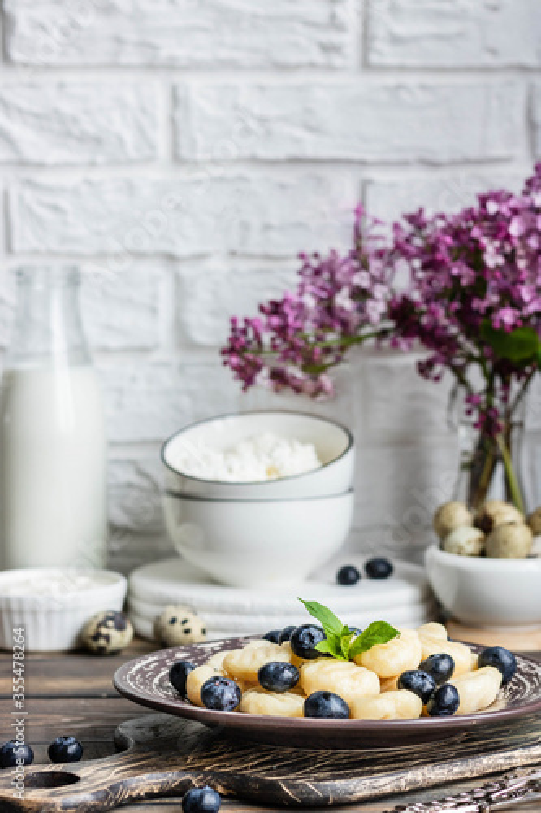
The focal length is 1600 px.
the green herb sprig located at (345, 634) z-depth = 79.3 cm.
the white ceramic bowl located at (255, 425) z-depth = 108.4 cm.
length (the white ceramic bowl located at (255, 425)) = 12.7 cm.
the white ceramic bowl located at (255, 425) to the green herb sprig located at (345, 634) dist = 31.2 cm.
